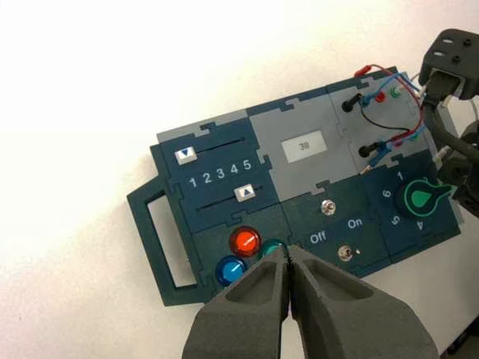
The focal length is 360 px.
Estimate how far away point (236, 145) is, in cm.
38.2
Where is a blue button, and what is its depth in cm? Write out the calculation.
Pixel: (231, 267)
Endpoints: (218, 281), (240, 259)
Size in the image = √((240 − 218)² + (281 − 259)²) = 31 px
Actual size ≈ 3.1 cm
Depth = focal length × actual size ÷ size in the image = 360 × 3.1 ÷ 31 = 36.0 cm
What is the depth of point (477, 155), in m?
0.282
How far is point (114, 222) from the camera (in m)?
0.428
